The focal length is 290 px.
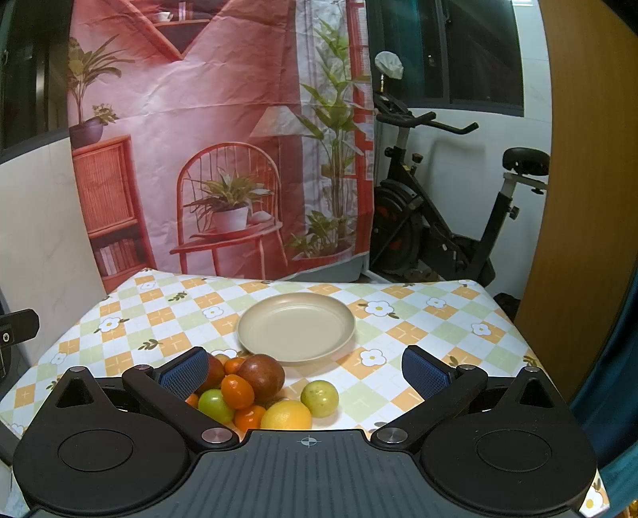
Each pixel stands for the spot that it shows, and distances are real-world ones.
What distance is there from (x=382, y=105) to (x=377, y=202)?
506 mm

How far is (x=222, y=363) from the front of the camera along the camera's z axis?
40.8 cm

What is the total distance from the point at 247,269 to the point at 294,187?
0.386 meters

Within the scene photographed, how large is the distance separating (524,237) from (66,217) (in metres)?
2.051

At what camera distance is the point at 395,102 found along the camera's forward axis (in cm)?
127.0

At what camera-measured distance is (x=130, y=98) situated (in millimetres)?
705

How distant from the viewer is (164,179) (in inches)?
34.80

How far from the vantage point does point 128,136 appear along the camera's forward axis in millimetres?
755

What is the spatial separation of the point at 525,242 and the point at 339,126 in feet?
3.342

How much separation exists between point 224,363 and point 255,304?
15.8 cm

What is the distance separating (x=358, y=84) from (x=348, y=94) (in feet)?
0.273

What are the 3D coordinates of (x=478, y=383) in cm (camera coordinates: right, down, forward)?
(5.2, 3.2, 7.5)

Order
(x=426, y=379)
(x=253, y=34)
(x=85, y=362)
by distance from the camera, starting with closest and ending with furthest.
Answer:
(x=426, y=379) → (x=85, y=362) → (x=253, y=34)

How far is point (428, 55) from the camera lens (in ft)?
4.340

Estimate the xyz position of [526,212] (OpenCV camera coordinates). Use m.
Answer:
(1.026, -0.305, 1.078)

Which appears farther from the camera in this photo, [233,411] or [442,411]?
[233,411]

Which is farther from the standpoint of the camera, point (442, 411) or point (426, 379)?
point (426, 379)

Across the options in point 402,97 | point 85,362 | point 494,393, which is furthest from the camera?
point 402,97

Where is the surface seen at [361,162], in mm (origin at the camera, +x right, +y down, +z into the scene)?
(261, -541, 1301)

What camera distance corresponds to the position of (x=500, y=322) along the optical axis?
0.485 meters

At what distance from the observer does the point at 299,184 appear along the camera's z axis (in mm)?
1186

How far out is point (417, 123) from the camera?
38.09 inches

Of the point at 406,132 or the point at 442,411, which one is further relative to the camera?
the point at 406,132
